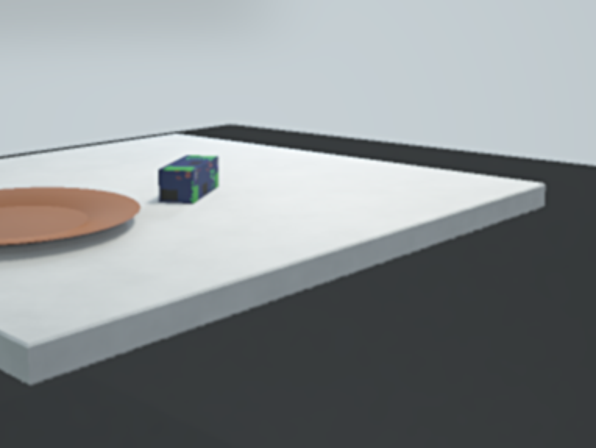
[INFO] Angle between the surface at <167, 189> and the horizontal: 90°
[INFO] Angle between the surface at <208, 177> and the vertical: 0°
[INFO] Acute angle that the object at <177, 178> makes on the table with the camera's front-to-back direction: 12°
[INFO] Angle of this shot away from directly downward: 76°
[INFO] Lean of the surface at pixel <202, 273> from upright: 90°
